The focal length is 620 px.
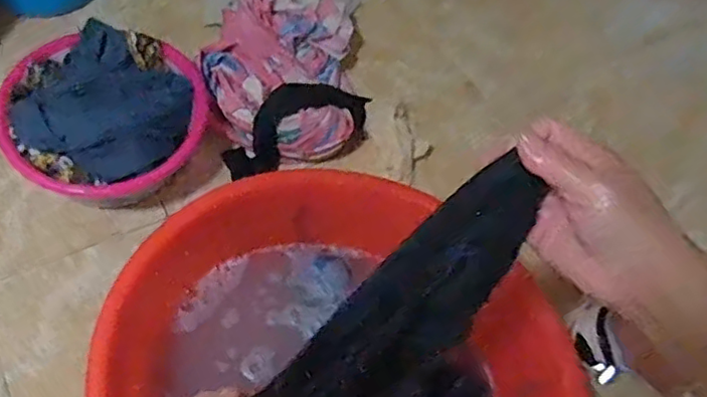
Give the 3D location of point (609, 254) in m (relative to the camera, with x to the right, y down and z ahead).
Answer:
(0.143, 0.035, 0.399)

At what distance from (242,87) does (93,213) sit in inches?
11.78

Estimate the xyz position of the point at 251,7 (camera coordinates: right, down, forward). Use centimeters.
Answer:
(-17.8, -32.2, 106.4)

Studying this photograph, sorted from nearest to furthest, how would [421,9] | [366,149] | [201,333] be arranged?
[201,333], [366,149], [421,9]

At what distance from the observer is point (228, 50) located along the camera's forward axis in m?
0.969

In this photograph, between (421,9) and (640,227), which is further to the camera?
(421,9)

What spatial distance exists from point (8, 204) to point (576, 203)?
78.2 cm

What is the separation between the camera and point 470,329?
2.645ft

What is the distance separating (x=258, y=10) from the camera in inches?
41.93

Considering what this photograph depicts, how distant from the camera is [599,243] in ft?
1.312

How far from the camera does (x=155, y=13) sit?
1.163 m

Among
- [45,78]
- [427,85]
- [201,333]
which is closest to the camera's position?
[201,333]

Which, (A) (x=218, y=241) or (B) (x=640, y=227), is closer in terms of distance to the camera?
(B) (x=640, y=227)

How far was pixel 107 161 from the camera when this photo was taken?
85.2 centimetres

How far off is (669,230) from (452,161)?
28.82 inches

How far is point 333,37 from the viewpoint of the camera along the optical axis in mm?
1089

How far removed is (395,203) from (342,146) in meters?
0.217

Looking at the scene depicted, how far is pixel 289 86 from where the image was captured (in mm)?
1003

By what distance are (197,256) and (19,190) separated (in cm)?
31.4

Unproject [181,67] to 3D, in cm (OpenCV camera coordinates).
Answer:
(-26.8, -20.2, 94.0)

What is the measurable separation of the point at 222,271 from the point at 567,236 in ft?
1.665

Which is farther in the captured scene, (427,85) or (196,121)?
(427,85)

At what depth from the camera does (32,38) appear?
1011mm
